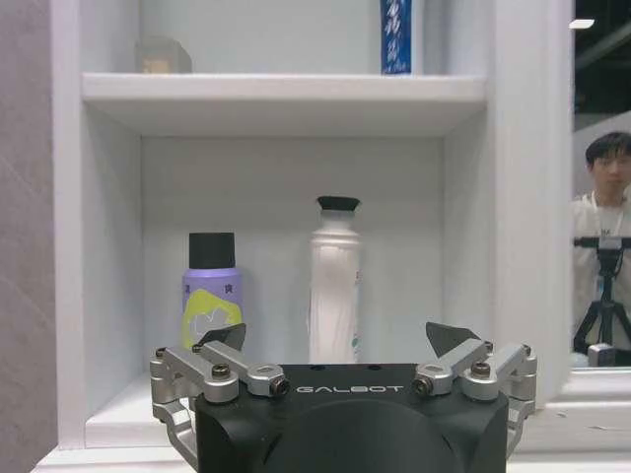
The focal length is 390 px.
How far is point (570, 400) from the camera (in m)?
0.23
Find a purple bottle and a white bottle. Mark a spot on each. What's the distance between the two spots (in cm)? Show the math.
Purple bottle: pixel (211, 285), depth ≈ 27.7 cm
White bottle: pixel (333, 342), depth ≈ 27.9 cm
Difference across the image ≈ 9.7 cm
Depth difference = 27.9 - 27.7 = 0.2 cm
Straight-line distance = √(difference across the image² + depth difference²) = √(9.7² + 0.2²) = 9.7 cm
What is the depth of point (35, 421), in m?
0.34
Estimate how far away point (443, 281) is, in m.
0.34
